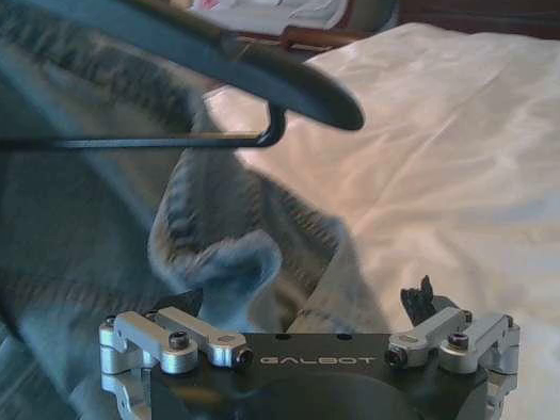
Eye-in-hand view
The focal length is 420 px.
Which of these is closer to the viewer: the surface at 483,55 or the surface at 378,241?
surface at 378,241
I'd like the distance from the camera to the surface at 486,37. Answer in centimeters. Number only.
121.7
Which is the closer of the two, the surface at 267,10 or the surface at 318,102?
surface at 318,102
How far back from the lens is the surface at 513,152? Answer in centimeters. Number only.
56.4
